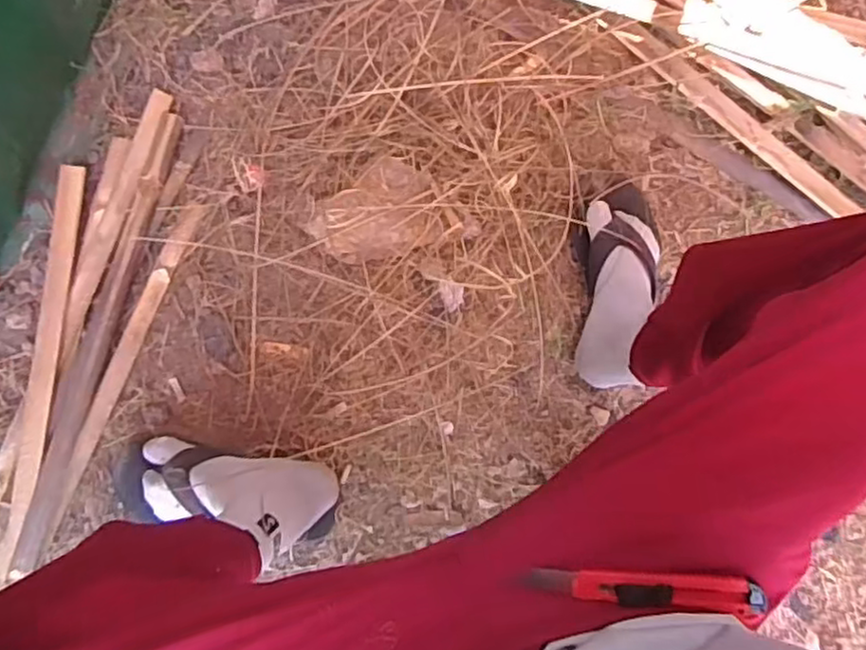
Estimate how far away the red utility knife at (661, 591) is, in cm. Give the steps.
Edge pixels: (528, 575), (768, 603)
Real size across the line of sight: about 17.4 cm
Size in pixels = sqrt((768 - 528)^2 + (603 - 575)^2) = 242 px
Focal length: about 680 px
Distance = focal length * real size / size in pixels = 680 * 17.4 / 242 = 48.9 cm
